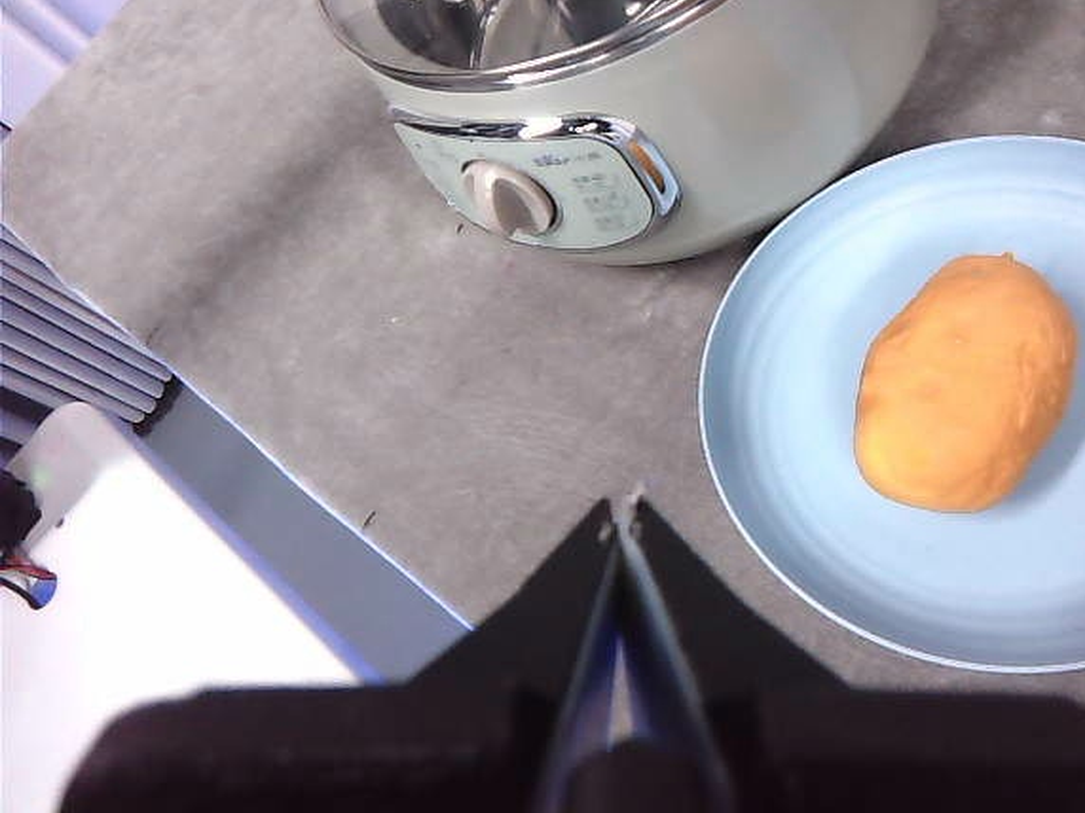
### How far does the potato at <968, 376> extend at its longest? Give it in m. Return JSON.
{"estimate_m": 0.087}

### i need the depth for the potato at <968, 376>
Give it in m. Return JSON.
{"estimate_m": 0.264}

### dist the lid at <513, 27> to the potato at <968, 376>? Give it in m. Return JSON.
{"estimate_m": 0.284}

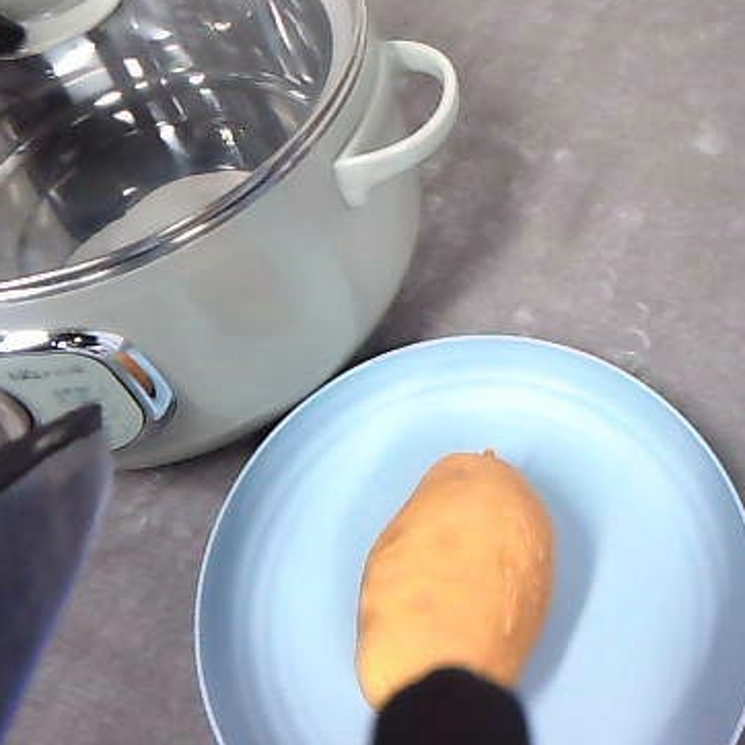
### i need the depth for the plate at <651, 645>
Give it in m. Return JSON.
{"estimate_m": 0.325}

### dist the potato at <457, 571> to the lid at <194, 21>? Give it in m. Return JSON.
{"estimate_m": 0.280}

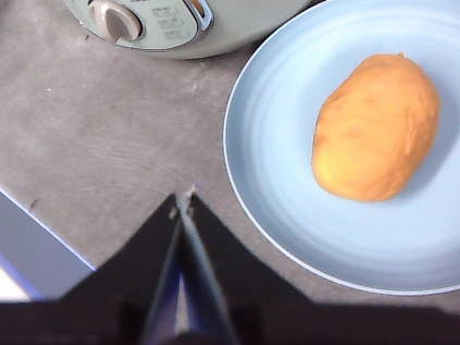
### i need the depth for the plate at <446, 235>
Give it in m. Return JSON.
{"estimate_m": 0.277}

### dist the plate at <446, 235> to the potato at <375, 130>? Give it in m. Return JSON.
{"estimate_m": 0.075}

